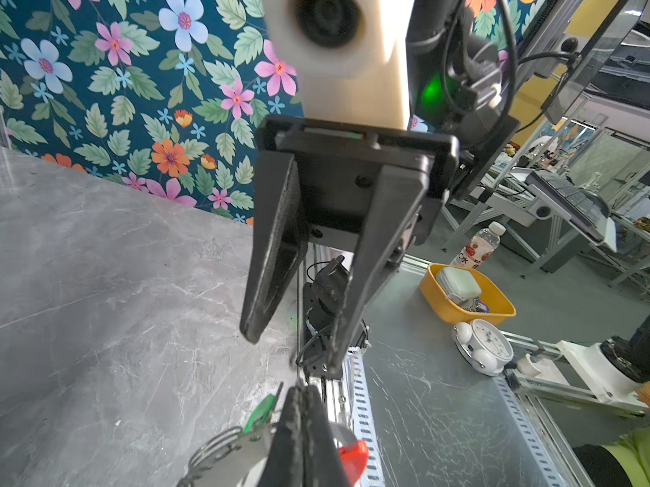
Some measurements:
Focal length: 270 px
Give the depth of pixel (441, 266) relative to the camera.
The depth is 777mm.

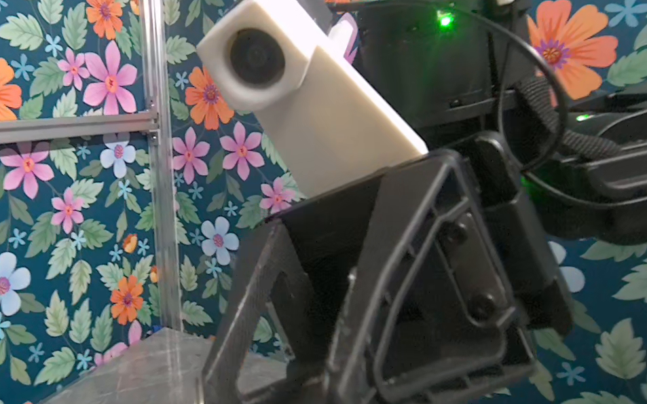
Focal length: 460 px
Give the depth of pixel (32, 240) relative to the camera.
The depth is 626mm.

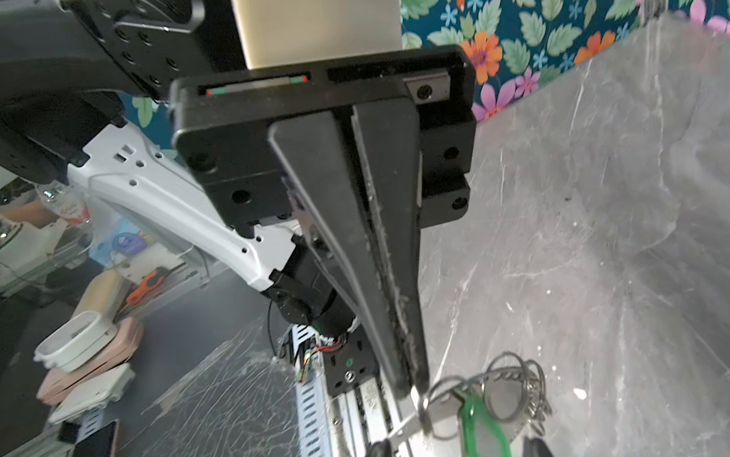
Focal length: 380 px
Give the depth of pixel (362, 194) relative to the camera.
The depth is 118mm.

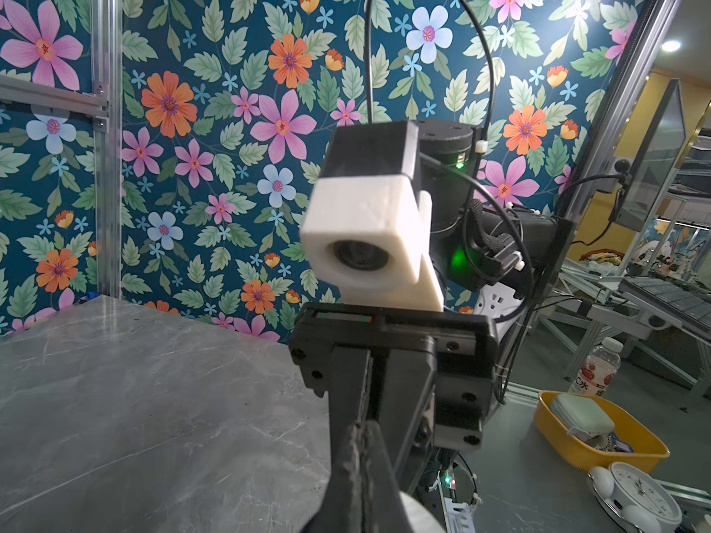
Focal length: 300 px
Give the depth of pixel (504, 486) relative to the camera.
The depth is 515mm.

